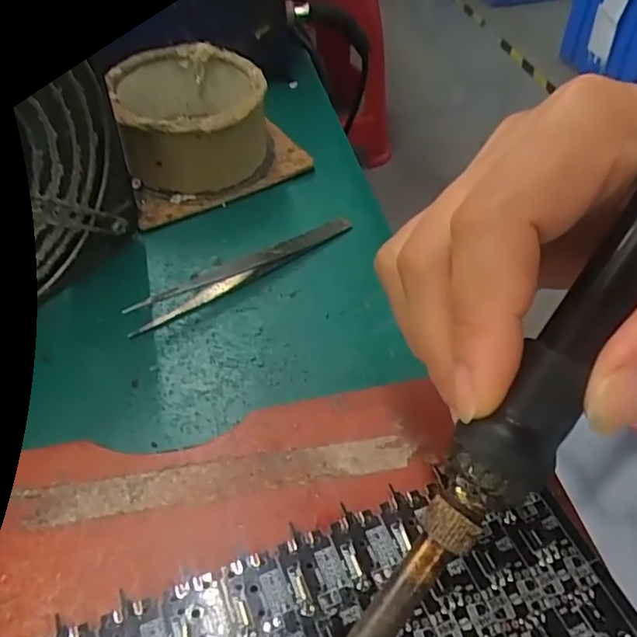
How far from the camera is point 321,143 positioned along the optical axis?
0.37 m

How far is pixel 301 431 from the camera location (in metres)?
0.19

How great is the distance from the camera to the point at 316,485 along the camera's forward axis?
6.94 inches

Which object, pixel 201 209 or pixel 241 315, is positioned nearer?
pixel 241 315

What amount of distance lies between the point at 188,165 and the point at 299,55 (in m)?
0.18

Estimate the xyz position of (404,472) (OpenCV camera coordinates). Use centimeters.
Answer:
(2.7, 4.8, 18.0)

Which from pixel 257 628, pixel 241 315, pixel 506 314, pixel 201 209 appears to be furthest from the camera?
pixel 201 209

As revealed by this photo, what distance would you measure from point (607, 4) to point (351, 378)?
1998 mm

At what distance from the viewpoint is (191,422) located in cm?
23.3

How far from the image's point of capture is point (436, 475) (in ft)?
0.58

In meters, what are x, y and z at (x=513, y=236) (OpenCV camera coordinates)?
(0.041, -0.017, 0.121)

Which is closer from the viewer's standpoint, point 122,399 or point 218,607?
point 218,607

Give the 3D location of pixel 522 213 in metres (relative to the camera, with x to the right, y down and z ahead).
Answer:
(0.042, -0.022, 0.121)

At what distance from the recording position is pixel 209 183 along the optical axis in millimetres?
314

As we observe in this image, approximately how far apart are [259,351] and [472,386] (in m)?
0.14

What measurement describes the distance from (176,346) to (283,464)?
9.8cm

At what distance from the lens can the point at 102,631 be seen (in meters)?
0.14

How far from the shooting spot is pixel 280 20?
1.291 feet

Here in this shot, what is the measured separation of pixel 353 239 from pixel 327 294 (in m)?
0.04

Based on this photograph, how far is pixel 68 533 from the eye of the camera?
164 millimetres

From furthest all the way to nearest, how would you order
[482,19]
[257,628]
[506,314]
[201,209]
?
1. [482,19]
2. [201,209]
3. [257,628]
4. [506,314]

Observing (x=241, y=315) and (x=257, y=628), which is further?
(x=241, y=315)

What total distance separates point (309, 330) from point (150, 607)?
14.1 cm
